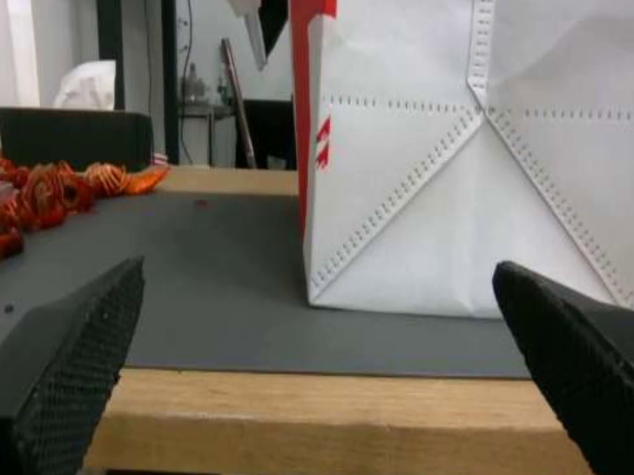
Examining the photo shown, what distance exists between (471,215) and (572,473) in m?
0.12

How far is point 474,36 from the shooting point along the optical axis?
242mm

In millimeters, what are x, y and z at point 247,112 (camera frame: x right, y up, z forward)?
(-496, 654, 2890)

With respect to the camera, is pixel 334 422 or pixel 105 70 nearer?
pixel 334 422

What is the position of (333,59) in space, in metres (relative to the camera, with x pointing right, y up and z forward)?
(0.008, 0.074, 0.235)

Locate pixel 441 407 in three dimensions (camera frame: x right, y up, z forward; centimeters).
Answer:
(5.3, -5.5, 18.4)

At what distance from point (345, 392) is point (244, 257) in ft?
0.58

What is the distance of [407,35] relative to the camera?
0.779 ft

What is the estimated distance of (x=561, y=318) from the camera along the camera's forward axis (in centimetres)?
9.8

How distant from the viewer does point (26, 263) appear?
0.972 ft

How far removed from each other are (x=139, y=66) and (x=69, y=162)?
412 mm

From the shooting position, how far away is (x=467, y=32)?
241mm

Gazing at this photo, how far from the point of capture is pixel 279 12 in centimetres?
133.2

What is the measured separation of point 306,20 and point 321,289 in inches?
5.11

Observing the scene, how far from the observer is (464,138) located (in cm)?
25.1

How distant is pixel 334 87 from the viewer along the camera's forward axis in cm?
23.8

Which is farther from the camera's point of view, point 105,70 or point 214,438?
point 105,70

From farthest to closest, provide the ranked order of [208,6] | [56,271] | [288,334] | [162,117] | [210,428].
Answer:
[208,6] > [162,117] > [56,271] > [288,334] > [210,428]

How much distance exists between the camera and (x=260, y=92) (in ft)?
9.58

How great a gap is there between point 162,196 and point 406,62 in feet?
1.32

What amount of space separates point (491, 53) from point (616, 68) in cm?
6.5

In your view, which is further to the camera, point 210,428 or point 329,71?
point 329,71

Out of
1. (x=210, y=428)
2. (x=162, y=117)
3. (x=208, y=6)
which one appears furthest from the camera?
(x=208, y=6)
